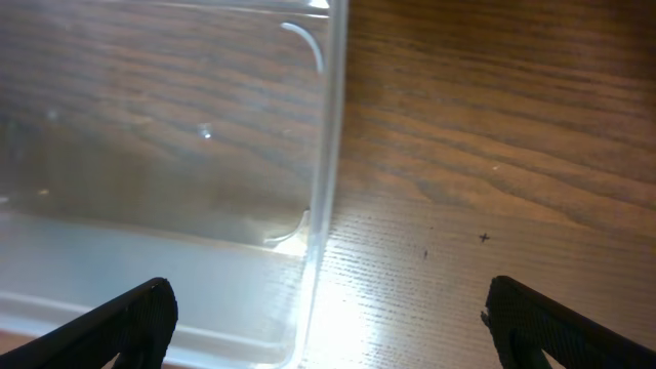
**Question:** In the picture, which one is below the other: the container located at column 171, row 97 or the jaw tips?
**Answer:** the jaw tips

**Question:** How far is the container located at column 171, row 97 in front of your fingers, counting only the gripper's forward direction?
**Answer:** 6.3 inches

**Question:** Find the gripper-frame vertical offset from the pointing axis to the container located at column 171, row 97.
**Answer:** 1.2 inches up

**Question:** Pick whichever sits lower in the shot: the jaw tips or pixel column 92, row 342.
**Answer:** pixel column 92, row 342

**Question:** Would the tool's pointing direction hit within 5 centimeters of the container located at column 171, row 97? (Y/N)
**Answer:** N

